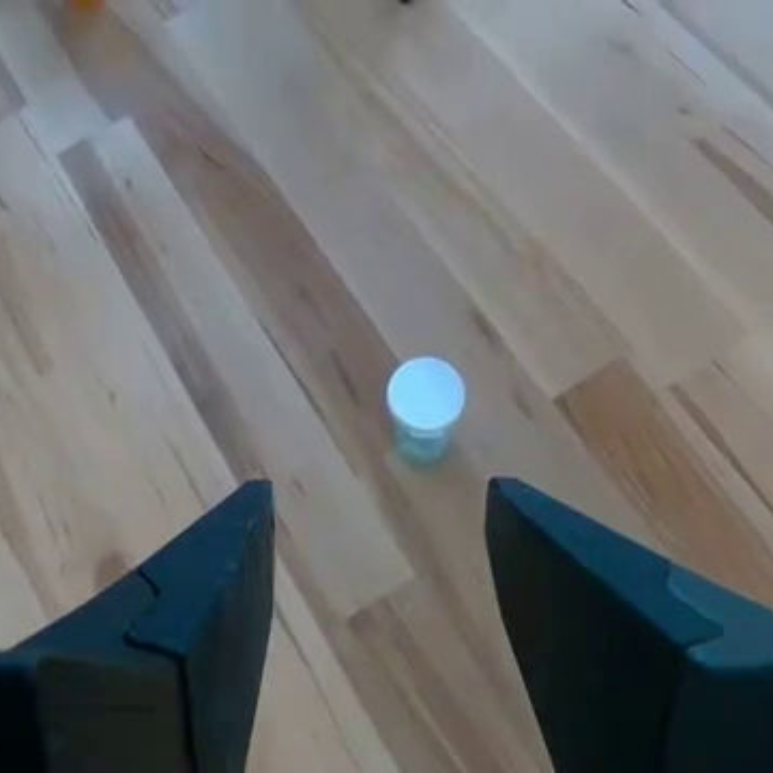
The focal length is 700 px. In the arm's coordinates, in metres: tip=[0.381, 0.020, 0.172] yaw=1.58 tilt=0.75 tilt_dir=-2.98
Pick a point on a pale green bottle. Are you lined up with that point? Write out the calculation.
Pale green bottle: at (424, 404)
Going straight down, the gripper lands at: (415, 600)
Offset right in the picture ≈ 0.008 m
Offset up in the picture ≈ 0.060 m
Picture right, in the arm's axes = (cos(yaw), sin(yaw)) = (cos(1.58), sin(1.58)) = (-0.009, 1.000)
Picture up, in the arm's axes = (-sin(yaw), cos(yaw)) = (-1.000, -0.009)
Move = offset right × picture right + offset up × picture up = 0.008 × (-0.009, 1.000) + 0.060 × (-1.000, -0.009) = (-0.060, 0.007) m
Target = tip + move = (0.381, 0.020) + (-0.060, 0.007) = (0.321, 0.027) m
Distance to move = √((-0.060)² + 0.007²) = 0.060 m
Lined up (within 0.02 m)? 0.060 ≥ 0.02, so no
